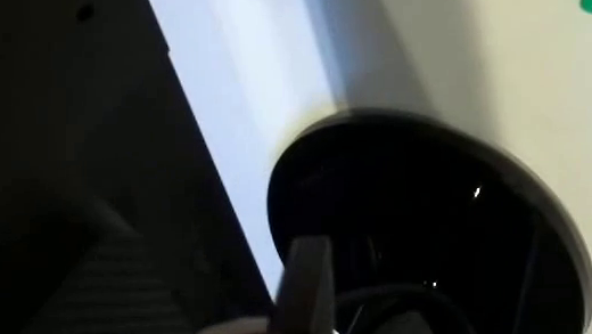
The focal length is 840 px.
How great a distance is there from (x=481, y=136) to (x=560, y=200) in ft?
0.168

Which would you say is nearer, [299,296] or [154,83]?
[299,296]

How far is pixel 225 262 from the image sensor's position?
13.67 inches

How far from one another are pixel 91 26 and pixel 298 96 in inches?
7.17

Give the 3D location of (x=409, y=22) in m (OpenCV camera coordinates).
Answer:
(0.052, -0.066, 0.377)

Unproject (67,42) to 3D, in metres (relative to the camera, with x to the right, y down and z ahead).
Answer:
(-0.066, -0.037, 0.257)

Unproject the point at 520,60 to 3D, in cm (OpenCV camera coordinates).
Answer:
(9.9, -4.7, 36.1)

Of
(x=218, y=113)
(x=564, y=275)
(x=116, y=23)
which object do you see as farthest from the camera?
(x=218, y=113)

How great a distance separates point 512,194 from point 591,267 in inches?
2.60

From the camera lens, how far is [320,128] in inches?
16.97

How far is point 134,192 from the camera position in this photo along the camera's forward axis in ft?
0.935

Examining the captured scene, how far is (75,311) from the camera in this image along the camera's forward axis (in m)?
0.252

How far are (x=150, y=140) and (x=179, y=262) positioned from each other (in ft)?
0.155

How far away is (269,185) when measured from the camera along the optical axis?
477 mm

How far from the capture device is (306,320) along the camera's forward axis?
0.128 meters

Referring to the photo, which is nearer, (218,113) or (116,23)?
(116,23)

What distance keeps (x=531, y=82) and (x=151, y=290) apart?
0.191m

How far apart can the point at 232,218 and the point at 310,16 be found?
0.361 ft

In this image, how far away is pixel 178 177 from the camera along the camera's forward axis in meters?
0.313

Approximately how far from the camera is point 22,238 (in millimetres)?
238

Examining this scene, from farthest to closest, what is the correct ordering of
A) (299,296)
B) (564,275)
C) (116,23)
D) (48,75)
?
(564,275) > (116,23) > (48,75) > (299,296)

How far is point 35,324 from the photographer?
0.241 m

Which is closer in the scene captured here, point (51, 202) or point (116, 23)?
point (51, 202)
